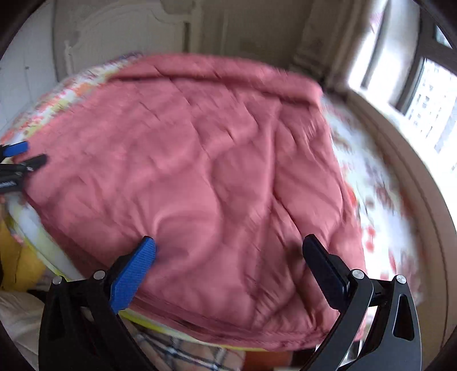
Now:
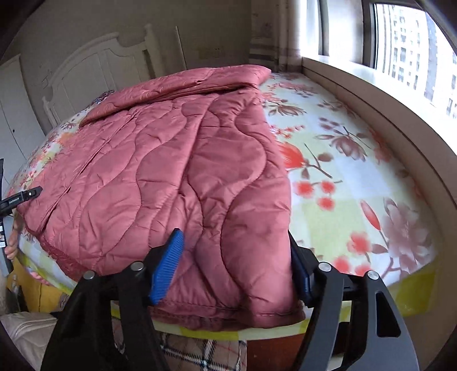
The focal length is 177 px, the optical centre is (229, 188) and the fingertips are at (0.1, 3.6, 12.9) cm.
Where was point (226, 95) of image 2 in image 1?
[292, 107]
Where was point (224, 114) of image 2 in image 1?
[298, 132]
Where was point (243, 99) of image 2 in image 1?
[314, 121]
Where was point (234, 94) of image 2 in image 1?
[305, 113]
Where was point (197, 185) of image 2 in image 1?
[296, 211]
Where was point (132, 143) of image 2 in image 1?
[193, 128]
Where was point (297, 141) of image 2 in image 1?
[351, 182]
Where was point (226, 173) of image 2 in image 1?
[320, 206]
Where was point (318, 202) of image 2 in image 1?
[365, 244]
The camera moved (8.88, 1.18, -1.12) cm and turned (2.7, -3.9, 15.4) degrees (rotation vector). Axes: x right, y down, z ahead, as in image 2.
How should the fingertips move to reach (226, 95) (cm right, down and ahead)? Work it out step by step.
In image 1: (292, 107)
Lens distortion: too large to triangulate
Depth ≈ 25.1 cm
Right of the camera ≈ -0.6 cm
Down from the camera ≈ -14.7 cm
Offset = (right, down, depth) - fingertips = (-0.6, -14.7, 25.1) - (0.1, 3.6, 12.9) = (-0.7, -18.3, 12.2) cm
Would the fingertips close on that exact spot? no
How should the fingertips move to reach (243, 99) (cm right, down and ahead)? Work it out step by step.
In image 1: (314, 121)
Lens distortion: too large to triangulate
Depth ≈ 23.4 cm
Right of the camera ≈ 2.0 cm
Down from the camera ≈ -13.0 cm
Offset = (right, down, depth) - fingertips = (2.0, -13.0, 23.4) - (0.1, 3.6, 12.9) = (1.9, -16.6, 10.5) cm
Would the fingertips close on that exact spot? no
